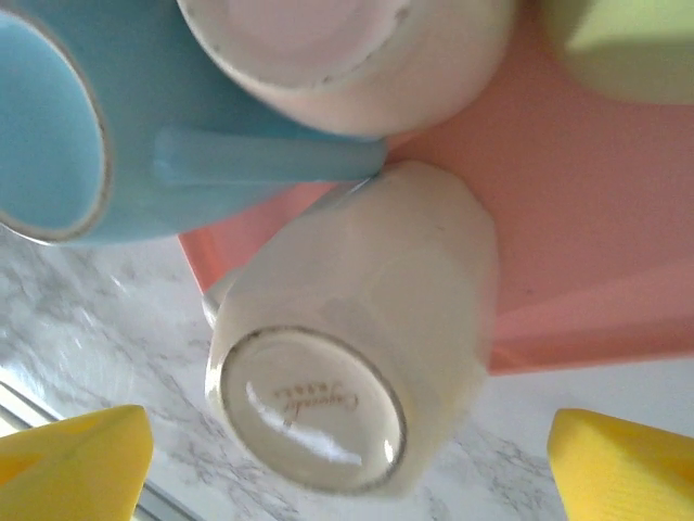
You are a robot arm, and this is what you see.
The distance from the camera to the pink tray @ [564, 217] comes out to 17 cm.
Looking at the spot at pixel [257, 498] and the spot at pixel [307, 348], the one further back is the spot at pixel [257, 498].
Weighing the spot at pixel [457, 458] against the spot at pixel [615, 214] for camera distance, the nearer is the spot at pixel [615, 214].
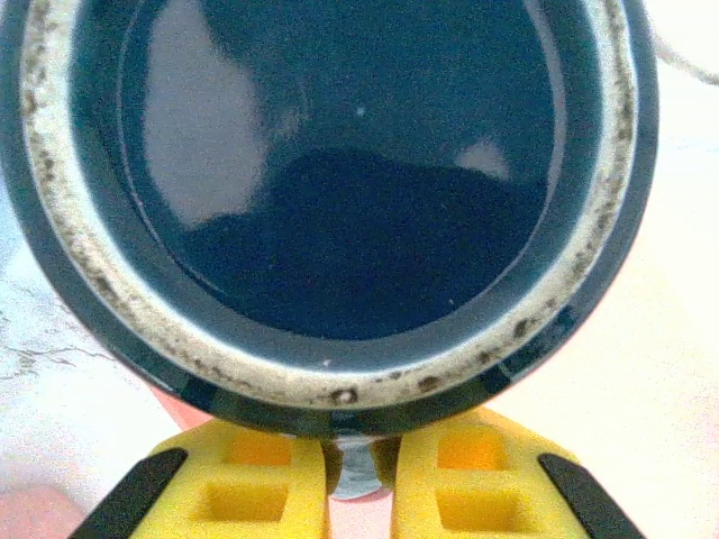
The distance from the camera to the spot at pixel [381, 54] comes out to 6 cm.
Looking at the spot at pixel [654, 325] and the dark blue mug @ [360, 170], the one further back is the spot at pixel [654, 325].
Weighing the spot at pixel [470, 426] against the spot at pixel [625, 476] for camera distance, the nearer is the spot at pixel [470, 426].
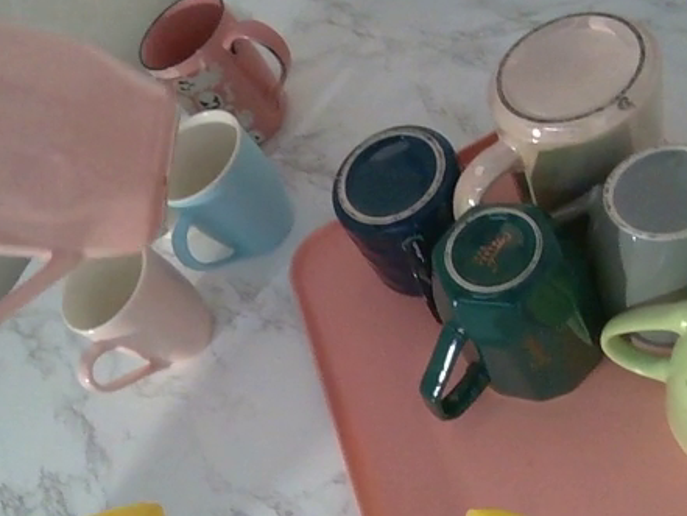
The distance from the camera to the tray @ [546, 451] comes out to 35 cm.
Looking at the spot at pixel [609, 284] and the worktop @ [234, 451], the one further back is the worktop @ [234, 451].
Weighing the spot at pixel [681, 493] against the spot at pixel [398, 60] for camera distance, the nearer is the spot at pixel [681, 493].
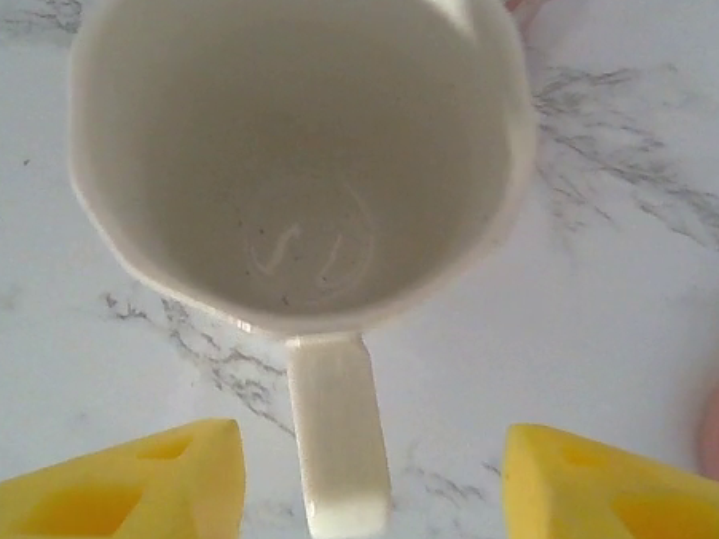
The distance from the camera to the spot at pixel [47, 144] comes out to 22 cm.
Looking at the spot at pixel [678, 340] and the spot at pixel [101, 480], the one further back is the spot at pixel [678, 340].
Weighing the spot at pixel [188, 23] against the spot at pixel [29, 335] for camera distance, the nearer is the spot at pixel [188, 23].
